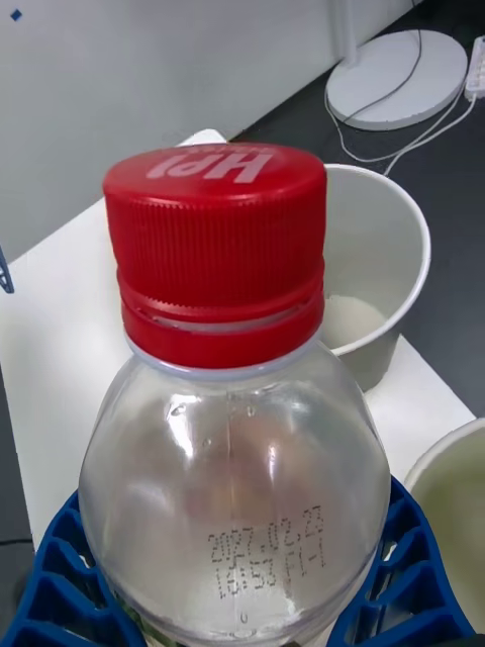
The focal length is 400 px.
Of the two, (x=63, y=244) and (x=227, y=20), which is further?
(x=227, y=20)

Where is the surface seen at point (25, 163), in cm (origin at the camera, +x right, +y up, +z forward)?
(-80.6, 62.1, 149.4)

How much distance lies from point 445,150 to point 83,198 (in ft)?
4.897

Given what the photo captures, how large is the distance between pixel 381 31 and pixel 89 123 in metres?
1.485

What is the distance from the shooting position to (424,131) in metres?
1.585

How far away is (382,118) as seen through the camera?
1624 millimetres

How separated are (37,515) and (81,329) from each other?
1.011ft

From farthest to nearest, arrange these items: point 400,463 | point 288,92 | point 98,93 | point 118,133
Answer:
1. point 288,92
2. point 118,133
3. point 98,93
4. point 400,463

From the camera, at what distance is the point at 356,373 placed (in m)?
0.392

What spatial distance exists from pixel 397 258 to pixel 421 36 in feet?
6.332

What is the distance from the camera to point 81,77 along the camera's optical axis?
1.391 meters

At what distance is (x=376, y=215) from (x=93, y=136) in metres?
1.495

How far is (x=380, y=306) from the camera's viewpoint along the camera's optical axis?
53.7cm

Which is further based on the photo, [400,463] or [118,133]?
[118,133]

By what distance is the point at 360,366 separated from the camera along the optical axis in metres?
0.373

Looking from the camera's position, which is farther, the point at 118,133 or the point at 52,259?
the point at 118,133

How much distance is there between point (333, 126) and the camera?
5.815ft

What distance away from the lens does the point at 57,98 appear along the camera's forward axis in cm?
139.6

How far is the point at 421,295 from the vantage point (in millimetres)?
1304

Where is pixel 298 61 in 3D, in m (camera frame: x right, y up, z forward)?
(0.280, 1.228, 1.818)

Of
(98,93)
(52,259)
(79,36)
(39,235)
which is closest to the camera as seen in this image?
(52,259)

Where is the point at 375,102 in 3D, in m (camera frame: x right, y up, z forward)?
(0.585, 0.956, 1.677)

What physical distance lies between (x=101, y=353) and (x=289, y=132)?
1582mm
